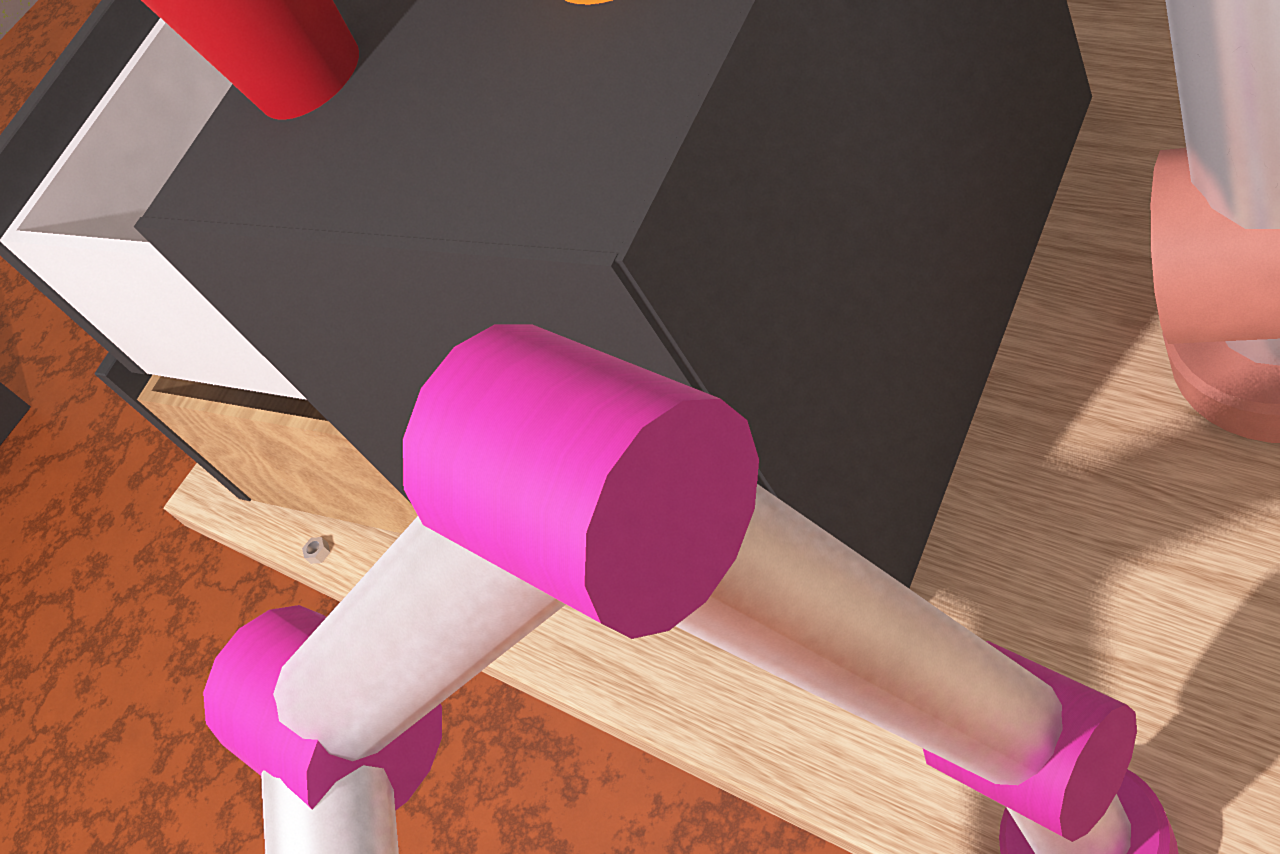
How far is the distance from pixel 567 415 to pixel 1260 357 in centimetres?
56.7

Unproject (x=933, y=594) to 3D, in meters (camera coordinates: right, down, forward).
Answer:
(0.161, 0.092, 0.844)

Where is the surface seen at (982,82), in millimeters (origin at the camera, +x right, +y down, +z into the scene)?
(189, -190, 848)

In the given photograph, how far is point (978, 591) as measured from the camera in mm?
833

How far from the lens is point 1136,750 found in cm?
74.9

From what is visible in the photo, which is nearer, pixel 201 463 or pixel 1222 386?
pixel 1222 386

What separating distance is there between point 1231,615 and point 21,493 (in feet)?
7.433

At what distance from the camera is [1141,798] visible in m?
0.700

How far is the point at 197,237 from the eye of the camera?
71.8cm

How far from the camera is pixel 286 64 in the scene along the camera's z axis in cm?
70.7

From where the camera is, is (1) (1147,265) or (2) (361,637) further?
(1) (1147,265)

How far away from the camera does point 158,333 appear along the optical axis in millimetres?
887

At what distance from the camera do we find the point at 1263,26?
663 millimetres

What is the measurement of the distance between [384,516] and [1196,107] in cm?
56.2

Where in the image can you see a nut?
(313, 547)

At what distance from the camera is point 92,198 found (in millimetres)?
900

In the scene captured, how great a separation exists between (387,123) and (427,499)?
0.373m

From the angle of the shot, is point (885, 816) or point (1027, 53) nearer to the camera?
point (885, 816)
